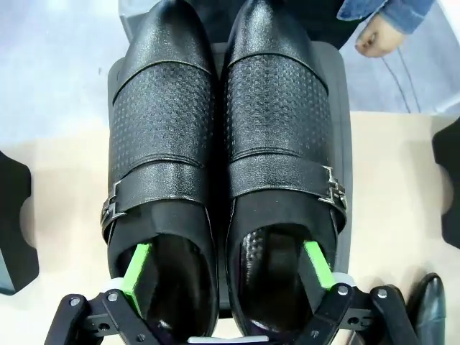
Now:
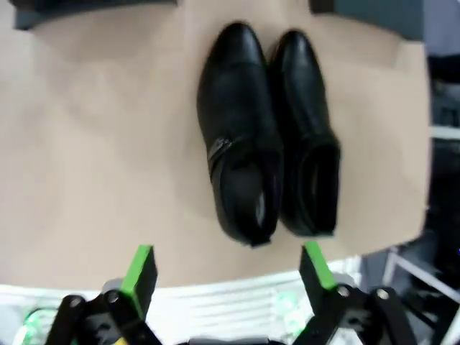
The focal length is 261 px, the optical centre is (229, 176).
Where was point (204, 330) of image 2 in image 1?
out of view
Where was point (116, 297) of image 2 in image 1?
on the gripper
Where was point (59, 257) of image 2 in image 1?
out of view
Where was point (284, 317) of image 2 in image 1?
out of view
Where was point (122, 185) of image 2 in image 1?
out of view
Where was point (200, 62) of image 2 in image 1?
hidden
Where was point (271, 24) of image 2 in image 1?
[411, 263]
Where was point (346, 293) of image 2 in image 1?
on the gripper
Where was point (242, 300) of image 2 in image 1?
out of view
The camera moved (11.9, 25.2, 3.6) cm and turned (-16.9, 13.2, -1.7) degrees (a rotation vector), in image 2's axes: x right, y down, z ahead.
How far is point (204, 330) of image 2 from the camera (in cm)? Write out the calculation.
Same point in image 1: out of view, so can't triangulate
Estimated depth: about 53.5 cm
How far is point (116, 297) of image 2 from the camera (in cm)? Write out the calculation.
Same point in image 1: it moves with the camera, so can't triangulate
Estimated depth: about 9.3 cm
